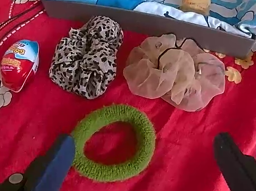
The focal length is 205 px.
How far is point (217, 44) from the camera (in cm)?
23.8
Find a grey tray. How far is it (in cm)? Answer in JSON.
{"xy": [148, 21], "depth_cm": 24.1}
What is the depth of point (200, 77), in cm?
19.4
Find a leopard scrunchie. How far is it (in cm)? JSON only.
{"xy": [88, 61], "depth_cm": 20.9}
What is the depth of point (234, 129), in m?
0.190
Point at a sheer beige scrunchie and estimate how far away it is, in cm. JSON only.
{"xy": [174, 74], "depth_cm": 17.1}
